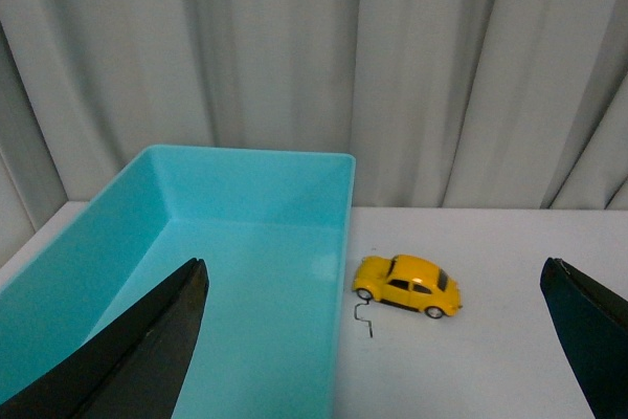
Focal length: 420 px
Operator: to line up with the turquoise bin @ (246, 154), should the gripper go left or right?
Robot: left
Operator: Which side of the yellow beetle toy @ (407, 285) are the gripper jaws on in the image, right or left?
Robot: left
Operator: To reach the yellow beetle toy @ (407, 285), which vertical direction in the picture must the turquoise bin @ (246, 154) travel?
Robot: down
